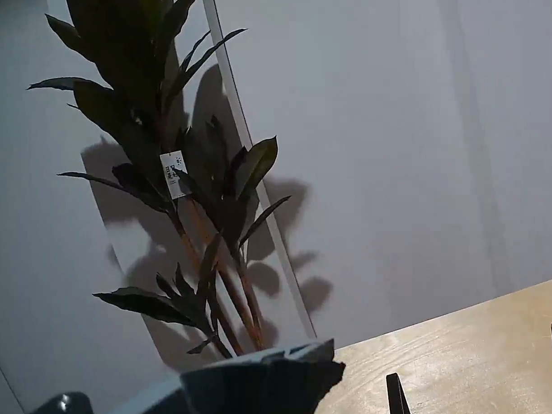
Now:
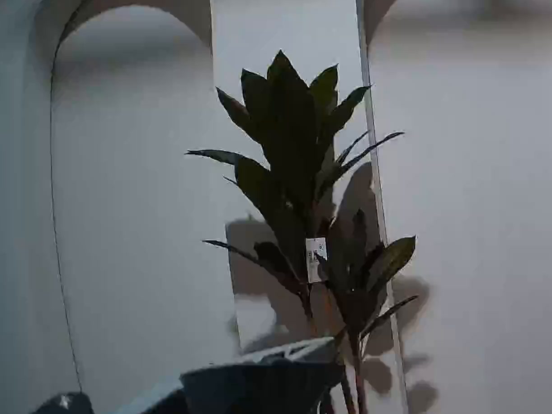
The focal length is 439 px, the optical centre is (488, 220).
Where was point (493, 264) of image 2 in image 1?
[367, 156]
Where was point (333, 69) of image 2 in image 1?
out of view
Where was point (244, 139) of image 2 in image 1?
[81, 62]
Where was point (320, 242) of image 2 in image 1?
[177, 156]
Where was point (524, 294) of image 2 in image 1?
[402, 182]
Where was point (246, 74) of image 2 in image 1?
out of view
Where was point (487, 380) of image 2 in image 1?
[377, 267]
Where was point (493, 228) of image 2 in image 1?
[362, 119]
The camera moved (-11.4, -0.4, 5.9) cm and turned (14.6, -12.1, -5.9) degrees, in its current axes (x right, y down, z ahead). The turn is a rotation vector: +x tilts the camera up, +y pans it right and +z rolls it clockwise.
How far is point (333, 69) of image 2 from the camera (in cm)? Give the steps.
In image 1: out of view, so can't triangulate
Estimated depth ≈ 111.5 cm
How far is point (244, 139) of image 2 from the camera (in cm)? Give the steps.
In image 1: (81, 62)
Lens distortion: too large to triangulate
Estimated depth ≈ 140.7 cm
